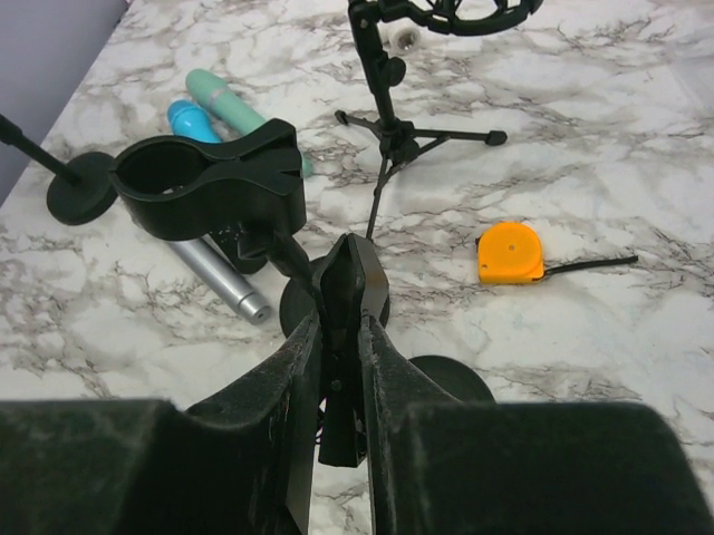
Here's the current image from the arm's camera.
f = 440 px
**Question:** Can you tell me whether the spot at (260, 250) or the spot at (338, 482) is closer to the camera? Answer in a sentence.
**Answer:** Of the spot at (260, 250) and the spot at (338, 482), the shallower in depth is the spot at (260, 250).

**Question:** Tell which is farther away: the spot at (407, 207) or the spot at (618, 349). Answer in a sentence.
**Answer:** Comparing the spot at (407, 207) with the spot at (618, 349), the object at greater depth is the spot at (407, 207).

**Question:** What depth would a depth sensor at the camera report for the spot at (430, 95)? Report lengths in centimeters. Answer in a sentence.
**Answer:** Relative to the camera, the spot at (430, 95) sits at a depth of 51.6cm.

